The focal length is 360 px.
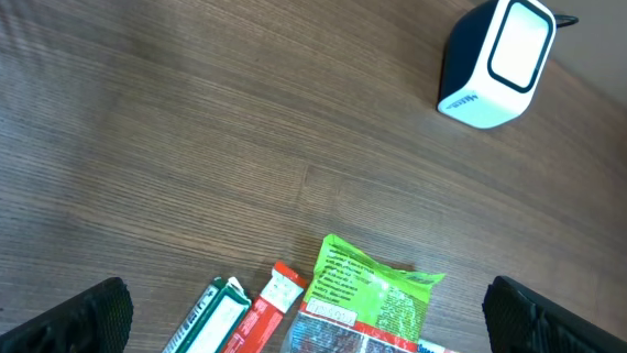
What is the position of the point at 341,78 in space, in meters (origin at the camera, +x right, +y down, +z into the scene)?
(0.028, -0.098, 0.356)

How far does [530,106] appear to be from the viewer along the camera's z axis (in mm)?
487

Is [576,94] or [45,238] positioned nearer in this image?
[45,238]

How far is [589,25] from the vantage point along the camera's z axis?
0.457 meters

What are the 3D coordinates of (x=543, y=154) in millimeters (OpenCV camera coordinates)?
(315, -30, 488)

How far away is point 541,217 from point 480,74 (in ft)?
0.777

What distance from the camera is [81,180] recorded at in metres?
0.249

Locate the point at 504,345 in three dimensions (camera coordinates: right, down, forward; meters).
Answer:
(0.047, 0.041, 0.088)

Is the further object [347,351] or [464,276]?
[464,276]

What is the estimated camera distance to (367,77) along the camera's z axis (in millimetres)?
370

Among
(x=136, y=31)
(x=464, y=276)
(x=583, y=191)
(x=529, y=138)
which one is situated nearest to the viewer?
(x=136, y=31)

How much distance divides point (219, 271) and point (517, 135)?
1.343ft

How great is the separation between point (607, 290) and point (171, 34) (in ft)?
2.141

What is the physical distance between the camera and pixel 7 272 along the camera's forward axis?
226 millimetres

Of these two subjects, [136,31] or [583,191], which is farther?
[583,191]

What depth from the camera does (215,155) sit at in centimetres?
29.3

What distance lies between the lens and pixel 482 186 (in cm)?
42.8

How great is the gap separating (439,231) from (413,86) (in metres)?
0.162

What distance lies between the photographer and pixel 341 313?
0.307m

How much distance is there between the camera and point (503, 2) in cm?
34.6

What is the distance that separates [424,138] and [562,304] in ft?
0.991

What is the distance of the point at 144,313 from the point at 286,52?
0.816 ft

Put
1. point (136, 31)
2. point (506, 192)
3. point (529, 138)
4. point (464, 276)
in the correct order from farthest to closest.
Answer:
point (529, 138), point (506, 192), point (464, 276), point (136, 31)
